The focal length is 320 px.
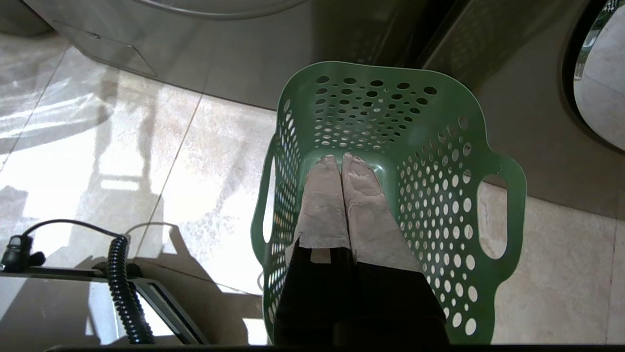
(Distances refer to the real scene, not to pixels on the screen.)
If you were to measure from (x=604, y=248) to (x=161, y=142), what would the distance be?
102.8 cm

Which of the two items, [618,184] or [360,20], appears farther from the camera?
[618,184]

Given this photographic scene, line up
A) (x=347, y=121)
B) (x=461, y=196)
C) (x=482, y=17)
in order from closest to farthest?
(x=482, y=17) < (x=461, y=196) < (x=347, y=121)

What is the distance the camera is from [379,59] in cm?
48.2

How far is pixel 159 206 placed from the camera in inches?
26.45

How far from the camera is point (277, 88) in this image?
0.62 meters

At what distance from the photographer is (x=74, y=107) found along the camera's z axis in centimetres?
71.1

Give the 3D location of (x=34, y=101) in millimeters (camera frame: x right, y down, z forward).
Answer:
(-621, -166, 708)

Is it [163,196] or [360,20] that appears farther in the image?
[163,196]

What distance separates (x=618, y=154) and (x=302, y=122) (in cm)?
49.1

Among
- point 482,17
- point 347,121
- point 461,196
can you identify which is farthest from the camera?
point 347,121

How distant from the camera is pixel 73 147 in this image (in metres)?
0.69

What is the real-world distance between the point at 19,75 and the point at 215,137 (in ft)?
1.54

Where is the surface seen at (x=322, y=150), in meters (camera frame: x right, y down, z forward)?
(0.025, -0.055, 0.694)

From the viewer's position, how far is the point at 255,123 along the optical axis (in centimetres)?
72.5

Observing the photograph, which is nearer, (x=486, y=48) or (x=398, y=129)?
(x=486, y=48)

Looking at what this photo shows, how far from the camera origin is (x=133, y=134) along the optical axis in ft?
2.31

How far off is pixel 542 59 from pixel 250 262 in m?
0.58

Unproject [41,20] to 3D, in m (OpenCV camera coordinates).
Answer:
(-0.592, -0.339, 0.694)

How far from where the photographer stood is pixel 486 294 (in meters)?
0.37

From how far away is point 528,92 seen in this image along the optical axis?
41.2cm

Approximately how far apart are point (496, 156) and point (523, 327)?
0.49m

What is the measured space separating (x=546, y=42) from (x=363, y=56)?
23.2cm
